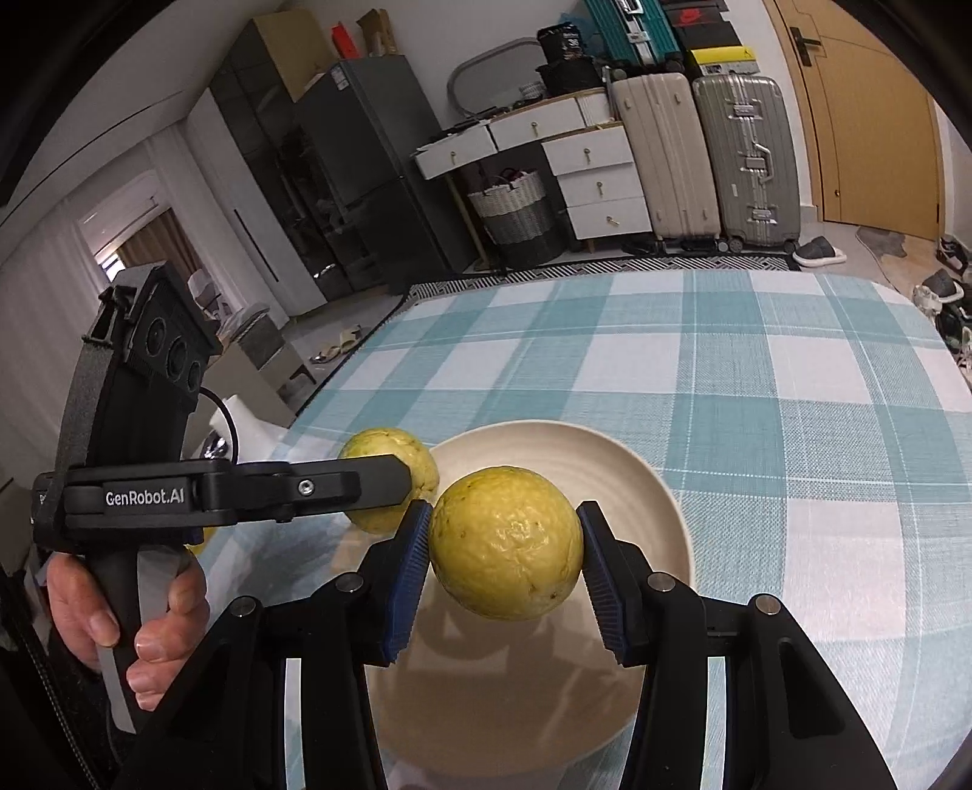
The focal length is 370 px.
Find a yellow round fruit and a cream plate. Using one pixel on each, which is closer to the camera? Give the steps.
Yellow round fruit: pixel (504, 536), depth ≈ 9.4 cm
Cream plate: pixel (480, 697), depth ≈ 14.4 cm
Depths: 9.4 < 14.4
Closer to the camera: yellow round fruit
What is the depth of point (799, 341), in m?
0.224
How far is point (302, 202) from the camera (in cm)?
224.0
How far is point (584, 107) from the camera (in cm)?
110.8
